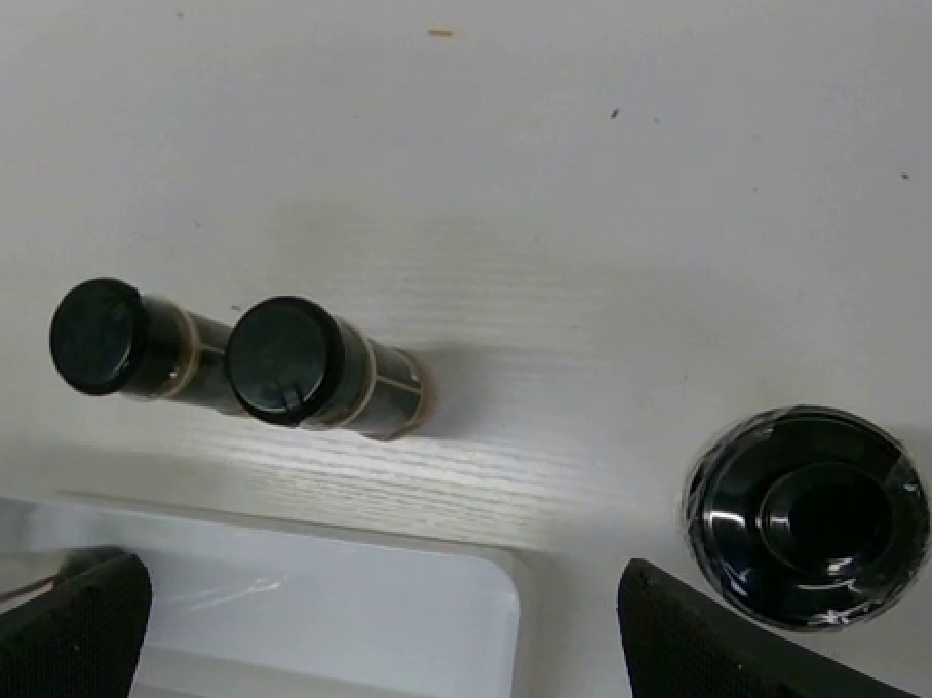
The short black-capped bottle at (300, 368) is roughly 0.036 m across.
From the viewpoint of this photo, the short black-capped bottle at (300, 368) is 0.251 m away.
